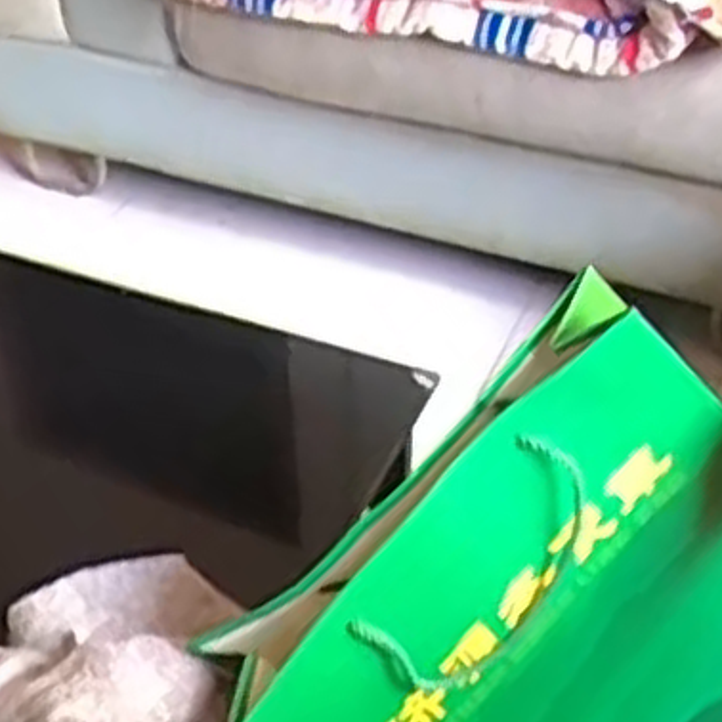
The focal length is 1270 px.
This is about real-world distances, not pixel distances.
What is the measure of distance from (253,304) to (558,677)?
3.873 ft

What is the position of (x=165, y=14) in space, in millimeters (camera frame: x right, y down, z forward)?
(-227, -401, 1450)

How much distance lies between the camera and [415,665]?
2.138 feet

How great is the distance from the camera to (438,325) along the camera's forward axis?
5.708 feet

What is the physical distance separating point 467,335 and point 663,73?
0.57 metres

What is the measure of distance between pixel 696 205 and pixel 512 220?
0.22 meters

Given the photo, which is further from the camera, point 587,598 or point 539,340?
point 587,598

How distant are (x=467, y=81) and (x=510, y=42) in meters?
0.07

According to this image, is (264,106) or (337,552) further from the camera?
(264,106)

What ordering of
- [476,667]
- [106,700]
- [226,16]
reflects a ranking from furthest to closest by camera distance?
[226,16] → [476,667] → [106,700]

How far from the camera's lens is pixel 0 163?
183.6cm

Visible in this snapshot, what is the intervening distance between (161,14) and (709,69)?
632mm

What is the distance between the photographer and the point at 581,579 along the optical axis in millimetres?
685

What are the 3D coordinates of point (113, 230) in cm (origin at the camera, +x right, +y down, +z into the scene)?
(-36.0, -19.0, 184.0)

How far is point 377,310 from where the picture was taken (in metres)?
1.76

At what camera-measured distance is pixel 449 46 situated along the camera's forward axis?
1306 mm

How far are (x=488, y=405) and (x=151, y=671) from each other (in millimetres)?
209

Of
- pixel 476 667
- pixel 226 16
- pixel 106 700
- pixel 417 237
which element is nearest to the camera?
pixel 106 700

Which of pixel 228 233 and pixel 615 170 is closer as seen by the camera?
pixel 615 170

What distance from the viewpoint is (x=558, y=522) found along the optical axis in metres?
0.65

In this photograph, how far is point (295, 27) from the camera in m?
1.37

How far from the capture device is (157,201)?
1764 mm

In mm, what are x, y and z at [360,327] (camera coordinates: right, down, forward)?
(-1, -48, 1803)
